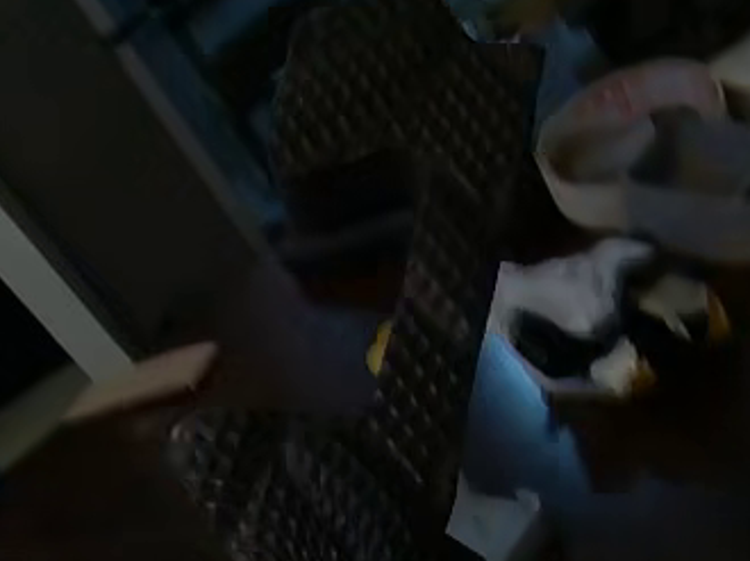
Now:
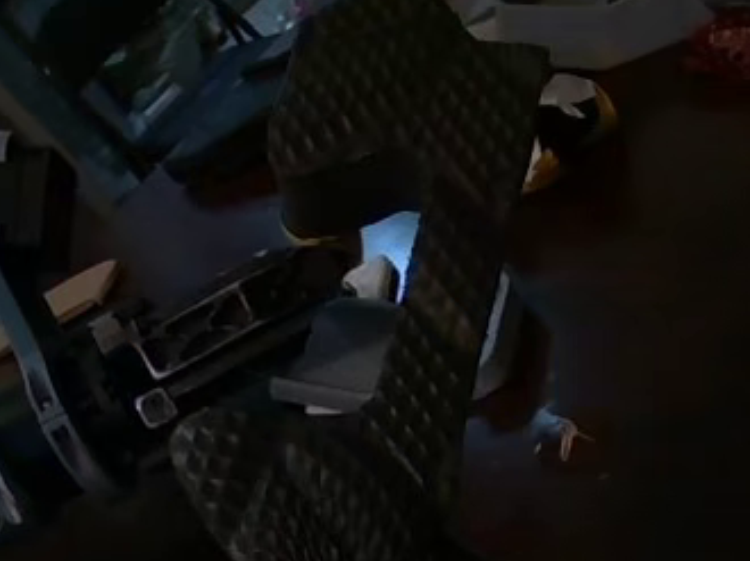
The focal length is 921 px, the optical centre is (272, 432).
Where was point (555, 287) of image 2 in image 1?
[620, 520]
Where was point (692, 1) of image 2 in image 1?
out of view
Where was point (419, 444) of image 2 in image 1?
on the gripper
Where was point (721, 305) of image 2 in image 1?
out of view
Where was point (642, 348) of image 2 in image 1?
out of view
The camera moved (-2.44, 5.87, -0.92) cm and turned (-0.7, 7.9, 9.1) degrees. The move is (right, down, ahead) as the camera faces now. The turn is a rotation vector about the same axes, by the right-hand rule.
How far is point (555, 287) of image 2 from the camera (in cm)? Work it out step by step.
Same point in image 1: (620, 520)
Lens distortion: small
With the camera's turn undone = (620, 520) rotated by (0.7, -7.9, -9.1) degrees = (490, 461)
Parallax in y = 461 - 287 = 174 px
Pixels from centre = 461 - 432 = 29 px
Depth = (focal length × move down - pixels from centre × move ahead) / parallax = (921 × 5.87 - 29 × (-0.92)) / 174 = (5406.27 - (-26.68)) / 174 = 5432.95 / 174 = 31.2 cm
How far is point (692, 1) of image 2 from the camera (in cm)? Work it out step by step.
Same point in image 1: out of view, so can't triangulate
Depth ≈ 34.0 cm
